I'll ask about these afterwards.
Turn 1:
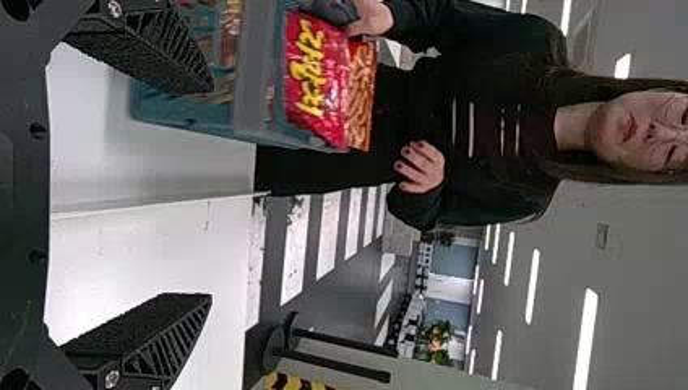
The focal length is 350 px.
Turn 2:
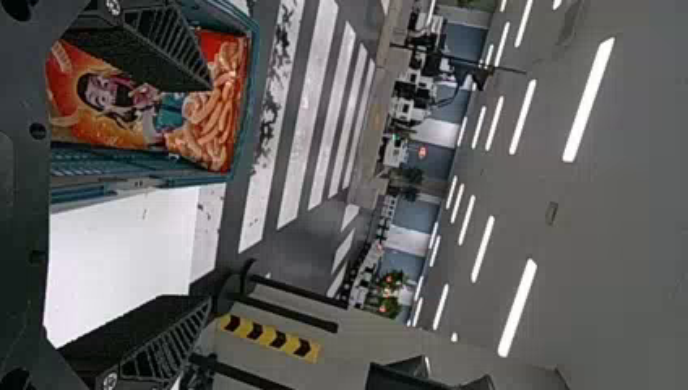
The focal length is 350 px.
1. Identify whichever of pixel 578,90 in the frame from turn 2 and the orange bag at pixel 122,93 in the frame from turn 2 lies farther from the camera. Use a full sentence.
Between the orange bag at pixel 122,93 in the frame from turn 2 and pixel 578,90 in the frame from turn 2, the one that lies farther from the camera is pixel 578,90 in the frame from turn 2.
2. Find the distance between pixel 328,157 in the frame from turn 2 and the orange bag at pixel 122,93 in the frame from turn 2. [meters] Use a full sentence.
distance from pixel 328,157 in the frame from turn 2 to the orange bag at pixel 122,93 in the frame from turn 2 is roughly 4.30 metres
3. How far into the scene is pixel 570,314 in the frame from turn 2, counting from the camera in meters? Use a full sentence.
From the lens, pixel 570,314 in the frame from turn 2 is about 2.96 metres away.
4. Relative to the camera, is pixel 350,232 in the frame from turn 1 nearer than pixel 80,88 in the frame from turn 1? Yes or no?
no
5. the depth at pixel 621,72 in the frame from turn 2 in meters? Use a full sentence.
The scene depth at pixel 621,72 in the frame from turn 2 is 3.13 metres.
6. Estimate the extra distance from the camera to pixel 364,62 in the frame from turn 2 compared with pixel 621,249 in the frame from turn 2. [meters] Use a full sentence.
Measured from the camera, pixel 364,62 in the frame from turn 2 sits behind pixel 621,249 in the frame from turn 2 by 2.81 metres.
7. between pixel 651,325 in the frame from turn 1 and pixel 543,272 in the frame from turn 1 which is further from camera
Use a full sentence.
As for pixel 651,325 in the frame from turn 1 and pixel 543,272 in the frame from turn 1, the farther away is pixel 543,272 in the frame from turn 1.
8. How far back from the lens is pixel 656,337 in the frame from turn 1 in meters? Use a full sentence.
The estimated depth of pixel 656,337 in the frame from turn 1 from the camera is 2.57 metres.
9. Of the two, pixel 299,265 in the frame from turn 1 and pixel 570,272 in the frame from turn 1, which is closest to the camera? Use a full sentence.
In the depth comparison of pixel 299,265 in the frame from turn 1 and pixel 570,272 in the frame from turn 1, the closer one is pixel 299,265 in the frame from turn 1.
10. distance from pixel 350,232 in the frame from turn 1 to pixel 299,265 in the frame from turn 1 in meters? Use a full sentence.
Measured point to point, pixel 350,232 in the frame from turn 1 and pixel 299,265 in the frame from turn 1 are 1.49 metres apart.
